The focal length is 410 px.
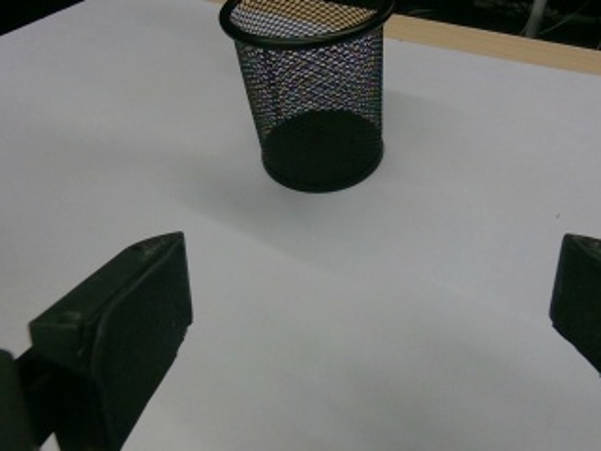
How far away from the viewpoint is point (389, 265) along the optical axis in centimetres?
21.4

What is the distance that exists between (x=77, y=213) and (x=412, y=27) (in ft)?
1.199

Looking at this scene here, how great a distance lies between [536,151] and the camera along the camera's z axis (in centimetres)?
25.6

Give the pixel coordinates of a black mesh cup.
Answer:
[312,96]

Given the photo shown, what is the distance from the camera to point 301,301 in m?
0.207

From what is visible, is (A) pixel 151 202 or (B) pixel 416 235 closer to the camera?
(B) pixel 416 235

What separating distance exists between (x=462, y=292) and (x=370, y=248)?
0.174 ft

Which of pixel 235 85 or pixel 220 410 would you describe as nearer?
pixel 220 410

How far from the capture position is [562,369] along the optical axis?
0.549ft

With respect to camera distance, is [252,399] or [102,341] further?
[252,399]

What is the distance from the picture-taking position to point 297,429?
0.168 metres

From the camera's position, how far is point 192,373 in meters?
0.191

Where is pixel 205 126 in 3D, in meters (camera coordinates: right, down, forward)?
(-0.072, -0.075, 0.318)

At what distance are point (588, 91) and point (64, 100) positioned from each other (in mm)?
429

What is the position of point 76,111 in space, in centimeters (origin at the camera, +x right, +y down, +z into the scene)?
(-18.6, -9.5, 35.4)

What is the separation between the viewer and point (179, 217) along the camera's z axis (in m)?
0.258

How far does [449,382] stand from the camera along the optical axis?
171 millimetres

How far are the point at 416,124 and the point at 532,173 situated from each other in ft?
0.284
